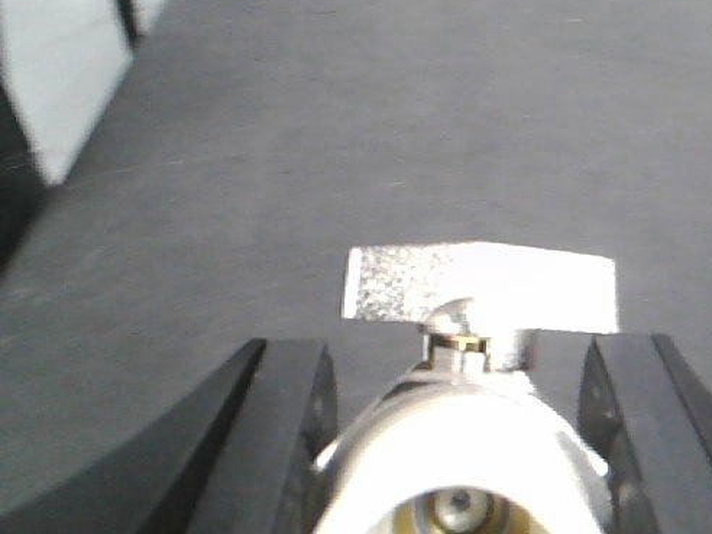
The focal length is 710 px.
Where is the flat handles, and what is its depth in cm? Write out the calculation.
Pixel: (478, 285)
Opposite edges: (345, 290), (615, 290)
Apparent size = 615 - 345 = 270 px
Physical size ~ 5.0 cm
Distance from the camera = focal length * physical size / apparent size = 710 * 5.0 / 270 = 13.1 cm
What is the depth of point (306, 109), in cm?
61.2
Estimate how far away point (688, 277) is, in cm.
46.6
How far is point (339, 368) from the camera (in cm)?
39.7
